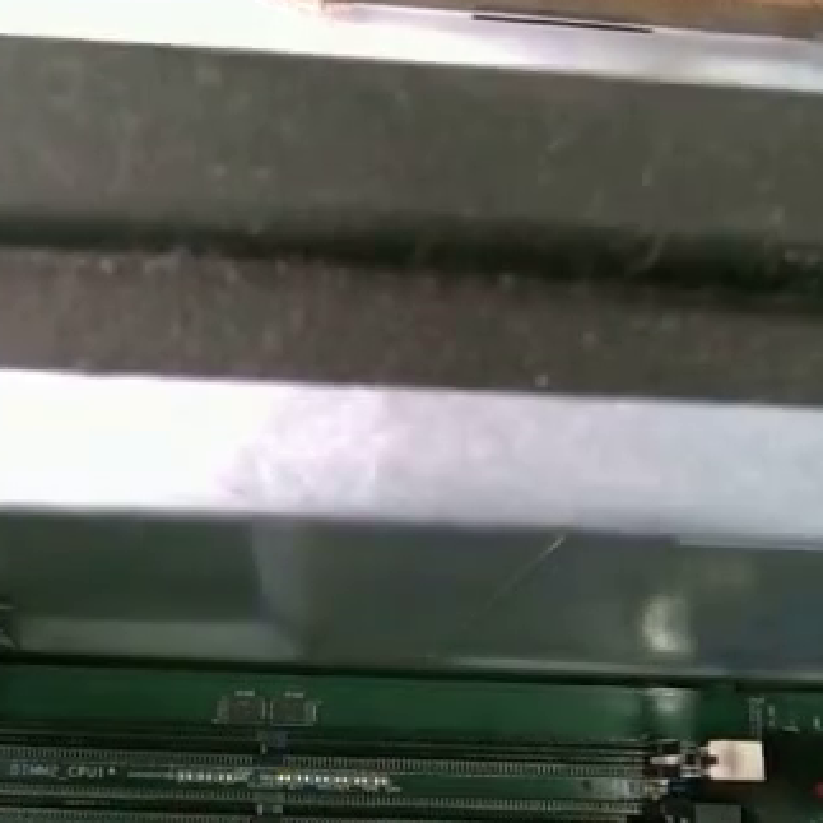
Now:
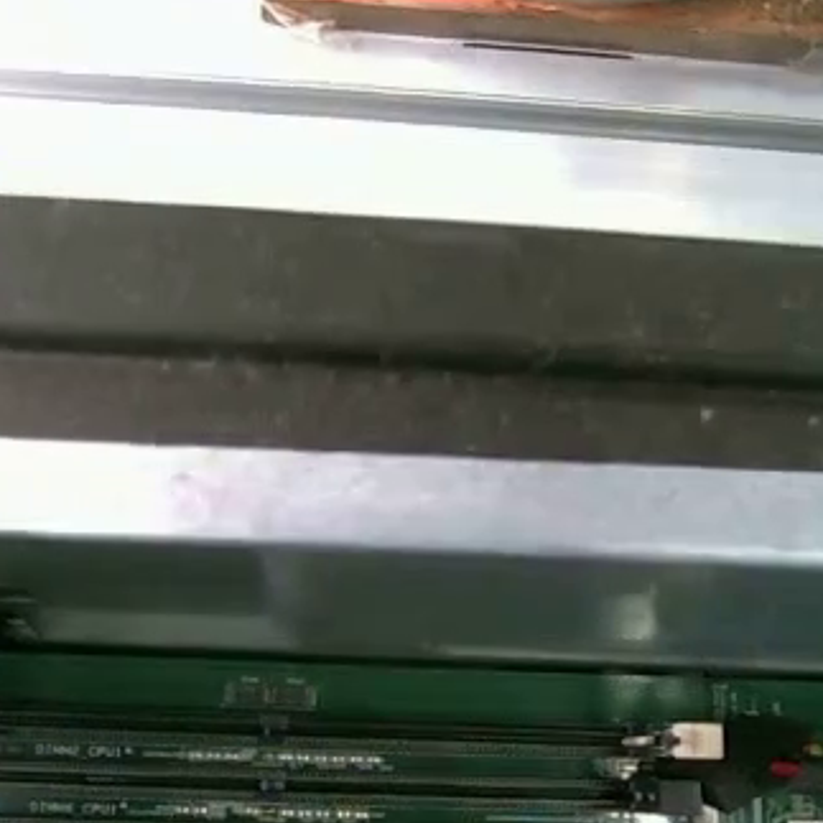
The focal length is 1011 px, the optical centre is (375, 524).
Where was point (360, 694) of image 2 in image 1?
[365, 708]
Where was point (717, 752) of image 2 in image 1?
[757, 773]
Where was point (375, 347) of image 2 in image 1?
[405, 238]
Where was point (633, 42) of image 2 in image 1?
[652, 14]
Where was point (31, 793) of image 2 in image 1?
[5, 818]
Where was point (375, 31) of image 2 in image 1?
[380, 3]
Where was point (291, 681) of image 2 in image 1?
[290, 694]
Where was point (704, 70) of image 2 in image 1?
[728, 44]
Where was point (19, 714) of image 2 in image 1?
out of view
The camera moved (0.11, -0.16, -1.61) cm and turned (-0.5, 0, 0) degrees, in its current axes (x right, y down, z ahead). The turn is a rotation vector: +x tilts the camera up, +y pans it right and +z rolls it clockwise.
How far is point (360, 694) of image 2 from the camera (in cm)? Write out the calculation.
Same point in image 1: (365, 708)
Lens distortion: small
With the camera's turn undone = (365, 708) rotated by (0.5, 0, 0) degrees = (365, 699)
Disparity in x = 365 - 360 = 5 px, too small to triangulate
Depth ≈ 19.7 cm
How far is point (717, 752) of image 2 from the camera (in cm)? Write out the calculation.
Same point in image 1: (757, 773)
Lens distortion: small
With the camera's turn undone = (757, 773) rotated by (0.5, 0, 0) degrees = (756, 764)
Disparity in x = 756 - 717 = 39 px
Pixels from centre = 756 - 375 = 381 px
Depth = (focal length · move right - pixels from centre · move ahead) / disparity = (1011 · 0.11 - 381 · (-1.61)) / 39 = (111.21 - (-613.41)) / 39 = 724.62 / 39 = 18.6 cm
